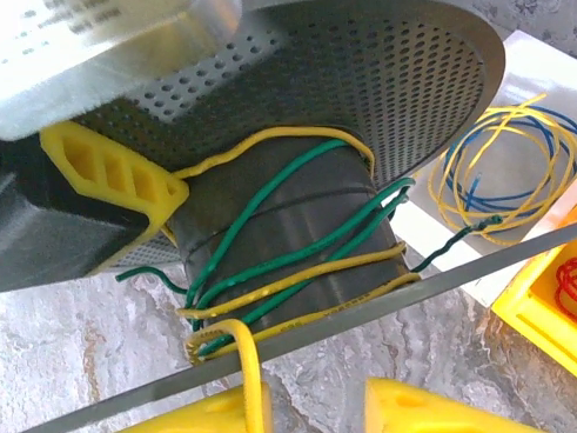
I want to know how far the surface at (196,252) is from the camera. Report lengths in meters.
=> approximately 0.156 m
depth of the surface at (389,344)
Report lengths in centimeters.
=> approximately 34.5 cm
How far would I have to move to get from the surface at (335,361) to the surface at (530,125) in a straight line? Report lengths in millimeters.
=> approximately 252 mm
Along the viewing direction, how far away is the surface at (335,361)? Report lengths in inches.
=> approximately 13.7 in
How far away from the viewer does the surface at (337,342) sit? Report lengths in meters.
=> approximately 0.353 m
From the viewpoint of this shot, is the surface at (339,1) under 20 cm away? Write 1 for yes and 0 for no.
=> 1
